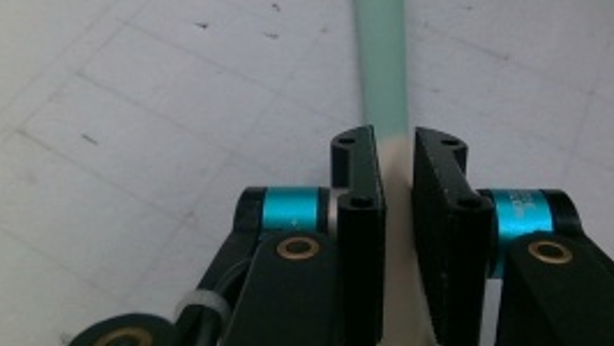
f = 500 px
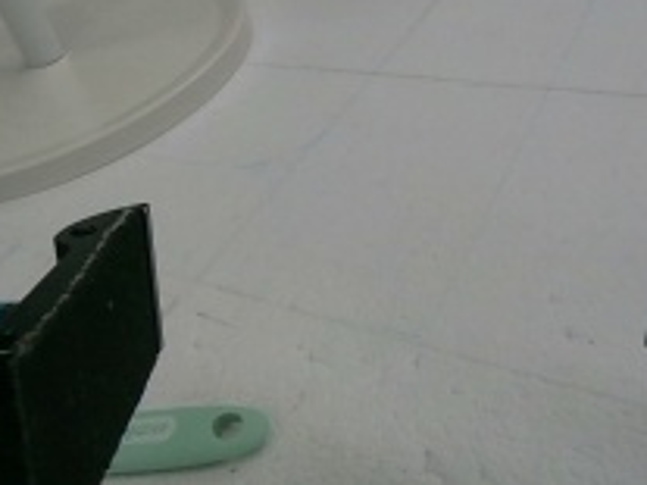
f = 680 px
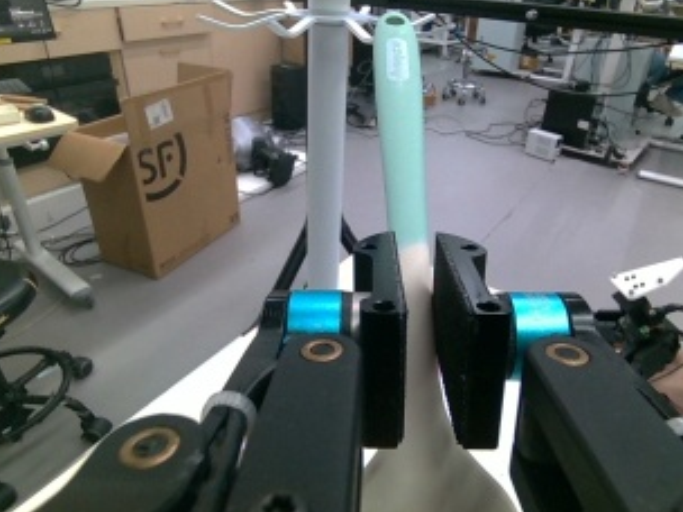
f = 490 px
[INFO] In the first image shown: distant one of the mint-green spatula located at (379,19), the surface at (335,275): The mint-green spatula located at (379,19).
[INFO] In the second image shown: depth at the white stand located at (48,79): 319 millimeters.
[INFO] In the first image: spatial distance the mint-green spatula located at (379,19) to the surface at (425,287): 79 millimeters.
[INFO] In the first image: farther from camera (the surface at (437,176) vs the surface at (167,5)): The surface at (167,5).
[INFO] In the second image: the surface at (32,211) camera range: 258 millimeters.
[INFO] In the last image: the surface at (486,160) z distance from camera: 3036 millimeters.
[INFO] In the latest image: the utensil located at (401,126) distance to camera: 128 millimeters.
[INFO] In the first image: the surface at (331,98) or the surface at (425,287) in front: The surface at (425,287).
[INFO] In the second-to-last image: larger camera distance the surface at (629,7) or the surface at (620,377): The surface at (629,7).
